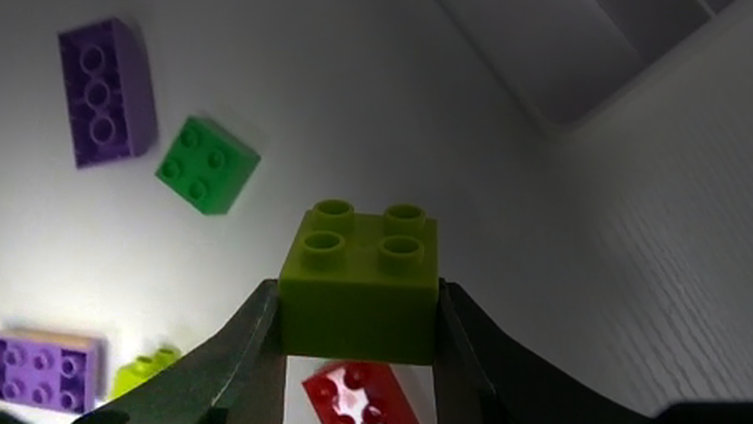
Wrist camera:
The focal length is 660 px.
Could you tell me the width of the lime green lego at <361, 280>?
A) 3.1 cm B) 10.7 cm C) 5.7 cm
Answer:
A) 3.1 cm
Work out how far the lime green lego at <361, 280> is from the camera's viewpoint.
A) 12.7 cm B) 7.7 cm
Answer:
A) 12.7 cm
